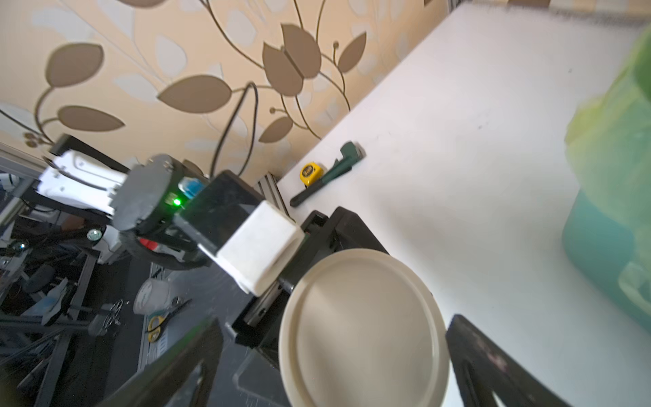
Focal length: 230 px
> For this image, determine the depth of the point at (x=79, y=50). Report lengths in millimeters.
Approximately 435 millimeters.
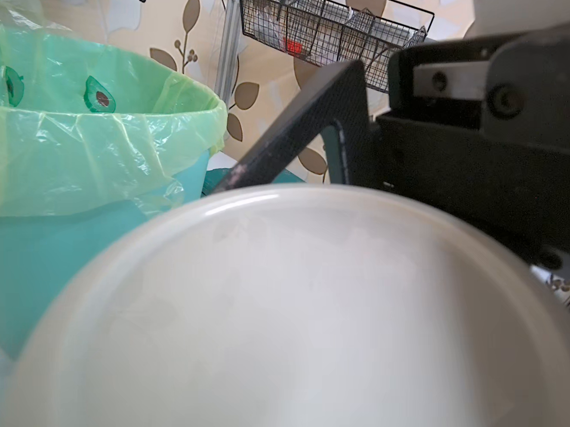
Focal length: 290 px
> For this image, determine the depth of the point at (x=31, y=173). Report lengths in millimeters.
Approximately 184 millimeters.
